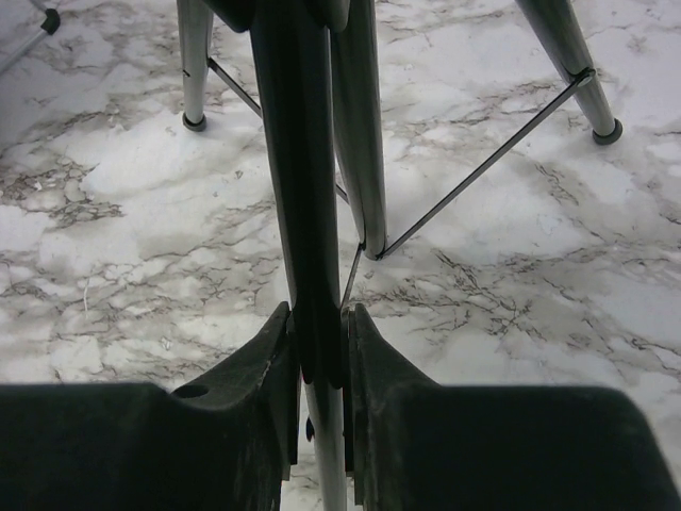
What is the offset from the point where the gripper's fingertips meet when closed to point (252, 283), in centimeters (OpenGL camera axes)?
(-6.4, 0.0, -17.2)

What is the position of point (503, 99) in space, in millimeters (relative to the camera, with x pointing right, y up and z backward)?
(129, 128, -334)

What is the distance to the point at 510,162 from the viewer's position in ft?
1.050

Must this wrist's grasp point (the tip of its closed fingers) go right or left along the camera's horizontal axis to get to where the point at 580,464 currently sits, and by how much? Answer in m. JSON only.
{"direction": "right", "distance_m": 0.023}

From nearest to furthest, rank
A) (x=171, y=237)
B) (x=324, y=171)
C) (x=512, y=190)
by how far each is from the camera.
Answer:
(x=324, y=171) < (x=512, y=190) < (x=171, y=237)

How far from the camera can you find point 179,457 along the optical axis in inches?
1.67

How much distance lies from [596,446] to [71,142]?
44.9cm

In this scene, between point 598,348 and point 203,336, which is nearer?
point 598,348

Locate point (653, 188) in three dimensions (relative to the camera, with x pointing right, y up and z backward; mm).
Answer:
(227, 51, -302)

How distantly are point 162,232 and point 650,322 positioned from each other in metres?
0.368

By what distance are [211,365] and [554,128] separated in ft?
1.049

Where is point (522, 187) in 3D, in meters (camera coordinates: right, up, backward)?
(0.136, 0.053, -0.314)

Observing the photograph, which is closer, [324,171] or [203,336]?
[324,171]

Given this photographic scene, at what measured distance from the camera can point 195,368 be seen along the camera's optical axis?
31.0 cm

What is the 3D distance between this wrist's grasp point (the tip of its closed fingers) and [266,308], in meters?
0.175

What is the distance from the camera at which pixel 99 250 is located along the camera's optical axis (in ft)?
1.126

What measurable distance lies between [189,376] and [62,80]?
31.1 cm

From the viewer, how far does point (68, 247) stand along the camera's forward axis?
0.347 metres

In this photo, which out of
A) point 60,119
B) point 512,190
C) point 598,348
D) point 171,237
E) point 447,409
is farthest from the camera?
point 60,119

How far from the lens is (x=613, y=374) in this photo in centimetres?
27.6

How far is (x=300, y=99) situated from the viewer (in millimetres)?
68

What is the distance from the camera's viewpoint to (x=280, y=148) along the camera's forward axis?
0.242 feet

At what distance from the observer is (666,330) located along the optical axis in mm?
278

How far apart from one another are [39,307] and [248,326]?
0.179 meters

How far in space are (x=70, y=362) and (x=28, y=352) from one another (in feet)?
0.129

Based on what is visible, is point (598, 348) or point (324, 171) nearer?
point (324, 171)

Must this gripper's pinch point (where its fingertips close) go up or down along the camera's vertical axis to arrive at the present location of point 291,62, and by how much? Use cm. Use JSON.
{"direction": "up", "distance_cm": 5.1}
